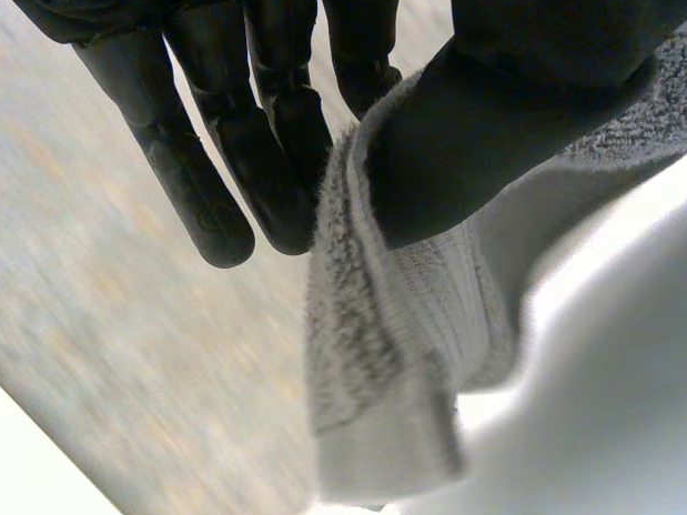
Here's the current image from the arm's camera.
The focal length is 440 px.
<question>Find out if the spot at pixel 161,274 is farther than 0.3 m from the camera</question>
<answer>yes</answer>
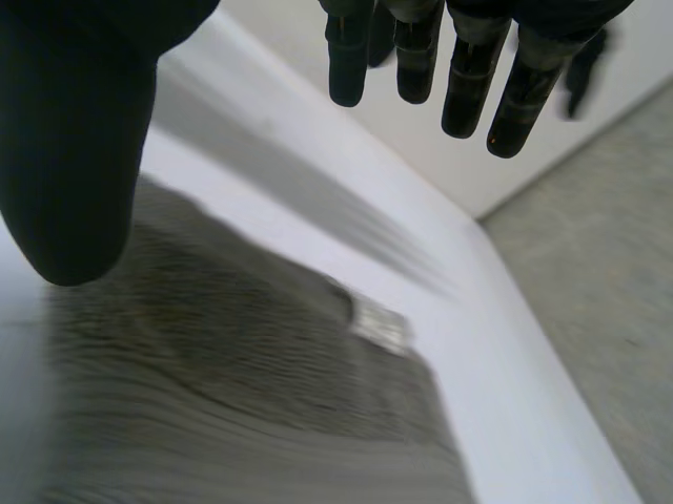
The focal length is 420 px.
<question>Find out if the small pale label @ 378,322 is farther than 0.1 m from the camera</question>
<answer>yes</answer>
